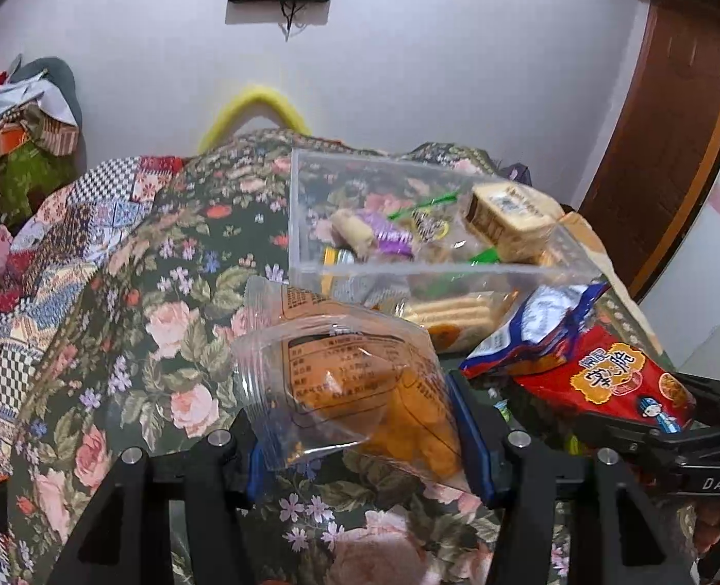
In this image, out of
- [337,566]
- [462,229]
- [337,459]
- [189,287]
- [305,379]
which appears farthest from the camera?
[462,229]

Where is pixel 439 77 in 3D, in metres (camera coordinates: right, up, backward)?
(0.365, 1.015, -1.204)

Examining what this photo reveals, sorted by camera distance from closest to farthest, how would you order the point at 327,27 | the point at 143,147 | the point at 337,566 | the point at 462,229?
the point at 337,566
the point at 462,229
the point at 327,27
the point at 143,147

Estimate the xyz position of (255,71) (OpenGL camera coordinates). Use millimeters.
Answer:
(-447, 923, -1038)

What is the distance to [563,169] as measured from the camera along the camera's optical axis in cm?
170.7

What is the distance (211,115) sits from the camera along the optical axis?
111.8cm

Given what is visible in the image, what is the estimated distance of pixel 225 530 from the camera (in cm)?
4.5

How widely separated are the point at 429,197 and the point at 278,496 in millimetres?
303

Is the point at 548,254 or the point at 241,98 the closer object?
the point at 548,254

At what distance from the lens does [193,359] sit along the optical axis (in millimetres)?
194

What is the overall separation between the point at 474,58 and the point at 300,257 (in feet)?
5.197

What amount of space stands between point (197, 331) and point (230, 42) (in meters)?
1.329

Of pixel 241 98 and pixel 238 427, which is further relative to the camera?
pixel 241 98

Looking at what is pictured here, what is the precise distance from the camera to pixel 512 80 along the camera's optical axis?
1.234m

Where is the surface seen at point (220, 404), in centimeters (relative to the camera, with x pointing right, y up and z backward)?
(-8.9, -7.0, -17.7)

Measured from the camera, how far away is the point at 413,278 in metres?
0.179

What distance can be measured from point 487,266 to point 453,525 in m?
0.159

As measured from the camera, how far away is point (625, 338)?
0.257 metres

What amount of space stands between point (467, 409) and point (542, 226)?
21.4cm

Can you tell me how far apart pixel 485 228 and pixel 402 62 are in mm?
1299

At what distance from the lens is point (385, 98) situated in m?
1.255

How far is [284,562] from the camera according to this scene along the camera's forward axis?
0.370 feet

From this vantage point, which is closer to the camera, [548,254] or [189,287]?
[189,287]
